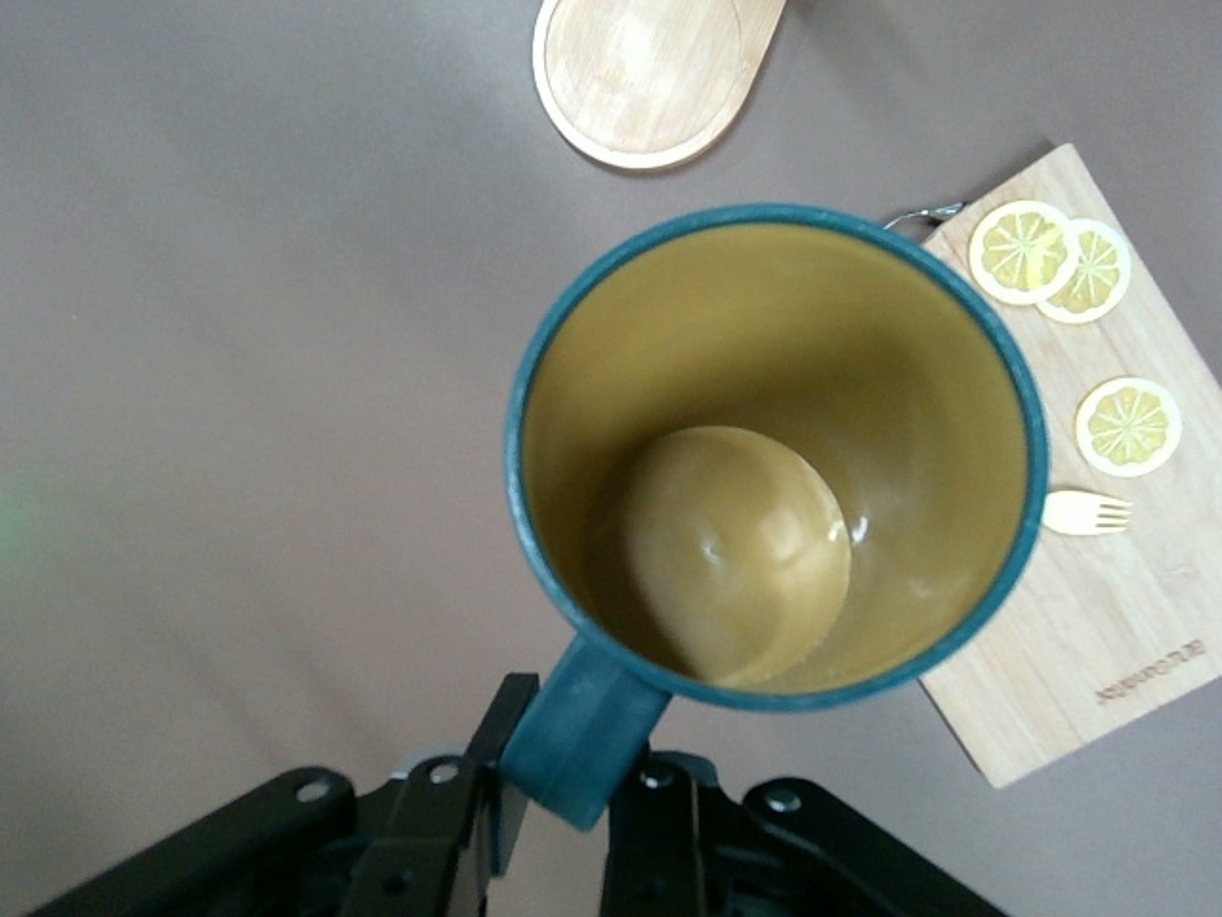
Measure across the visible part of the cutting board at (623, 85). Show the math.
Physical size ≈ 13.1 cm
Opposite edges: (537, 85), (751, 85)
Apparent size = 751 − 537 = 214 px
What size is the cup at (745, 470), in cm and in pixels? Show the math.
Physical size ≈ 7.9 cm
Opposite edges: (533, 567), (1017, 346)
Apparent size = √((1017 − 533)² + (567 − 346)²) = 532 px
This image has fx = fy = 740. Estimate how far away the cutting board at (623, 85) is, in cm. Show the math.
Distance from the camera = focal length × physical size ÷ apparent size = 740 × 13.1 ÷ 214 = 45.3 cm
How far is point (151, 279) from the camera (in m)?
0.508
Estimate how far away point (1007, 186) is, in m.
0.428
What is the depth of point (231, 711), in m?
0.547
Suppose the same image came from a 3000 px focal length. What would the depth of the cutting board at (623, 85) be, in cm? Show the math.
Distance from the camera = focal length × physical size ÷ apparent size = 3000 × 13.1 ÷ 214 = 183.6 cm
